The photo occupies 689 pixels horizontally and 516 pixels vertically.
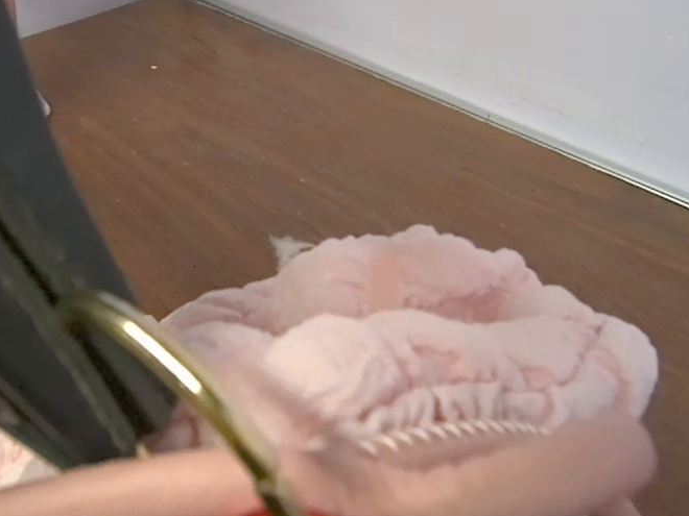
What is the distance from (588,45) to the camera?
1.839 ft

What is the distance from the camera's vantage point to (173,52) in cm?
75.7

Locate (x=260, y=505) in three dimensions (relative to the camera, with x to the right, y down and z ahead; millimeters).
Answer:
(-11, 28, 87)

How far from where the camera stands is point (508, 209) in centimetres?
56.2

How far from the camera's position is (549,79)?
1.937ft

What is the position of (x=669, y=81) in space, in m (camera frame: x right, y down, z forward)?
(0.218, -0.115, 0.534)

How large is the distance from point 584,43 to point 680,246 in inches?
6.04

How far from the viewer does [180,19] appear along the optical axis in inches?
32.17

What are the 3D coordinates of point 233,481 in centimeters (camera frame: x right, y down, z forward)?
(-1.4, 2.6, 8.7)

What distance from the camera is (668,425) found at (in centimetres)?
40.3

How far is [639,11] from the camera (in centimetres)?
52.9

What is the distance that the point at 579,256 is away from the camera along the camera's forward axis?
52.5 centimetres

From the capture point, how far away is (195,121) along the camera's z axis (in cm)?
65.1
